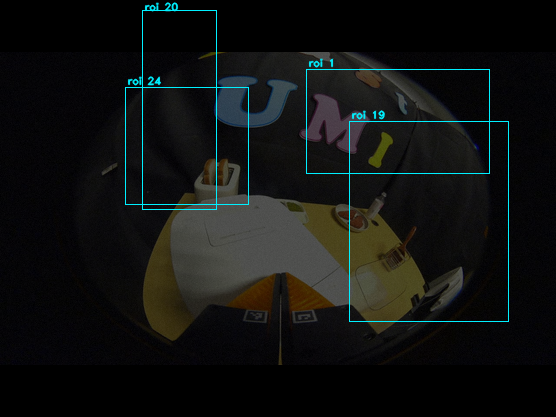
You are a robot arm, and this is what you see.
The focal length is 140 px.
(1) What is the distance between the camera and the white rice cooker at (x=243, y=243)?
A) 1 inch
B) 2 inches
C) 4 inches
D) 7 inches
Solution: D
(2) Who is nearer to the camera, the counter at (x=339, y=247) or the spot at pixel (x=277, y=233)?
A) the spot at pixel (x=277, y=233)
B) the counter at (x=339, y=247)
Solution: A
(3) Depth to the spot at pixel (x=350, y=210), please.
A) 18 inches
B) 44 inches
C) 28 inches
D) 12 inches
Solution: C
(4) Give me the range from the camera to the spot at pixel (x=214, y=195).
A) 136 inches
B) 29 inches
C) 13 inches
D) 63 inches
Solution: C
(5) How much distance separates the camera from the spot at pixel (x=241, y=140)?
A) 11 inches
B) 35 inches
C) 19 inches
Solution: C
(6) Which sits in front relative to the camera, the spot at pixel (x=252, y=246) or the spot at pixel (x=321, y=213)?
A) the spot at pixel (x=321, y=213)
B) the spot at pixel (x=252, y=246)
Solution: B
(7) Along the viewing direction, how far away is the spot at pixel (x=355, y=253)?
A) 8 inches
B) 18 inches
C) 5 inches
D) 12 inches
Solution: B
